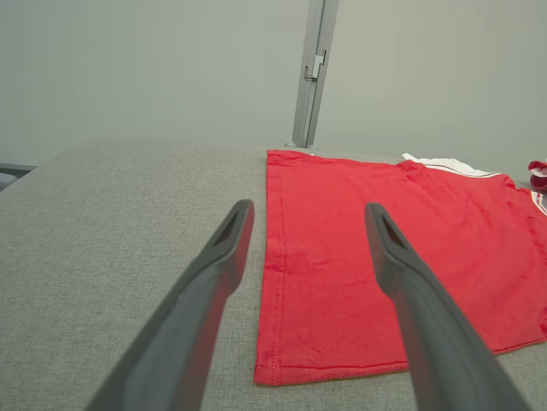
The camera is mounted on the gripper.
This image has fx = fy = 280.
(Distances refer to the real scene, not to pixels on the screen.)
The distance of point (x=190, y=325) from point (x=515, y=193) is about 0.50 m.
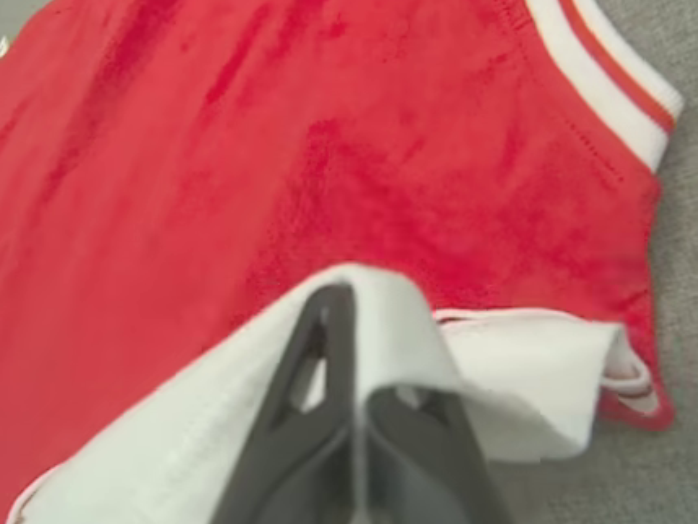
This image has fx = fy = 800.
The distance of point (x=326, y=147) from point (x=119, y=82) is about 0.14 m.
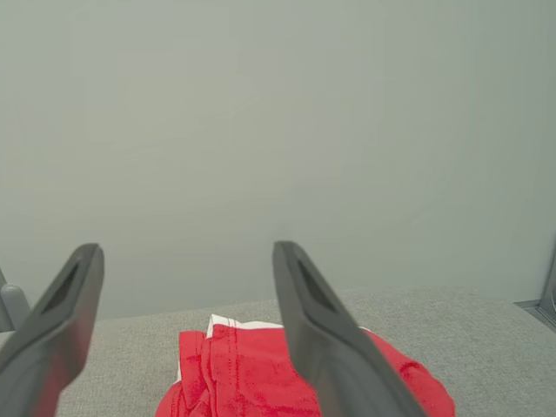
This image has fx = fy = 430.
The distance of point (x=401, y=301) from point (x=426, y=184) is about 0.27 m.
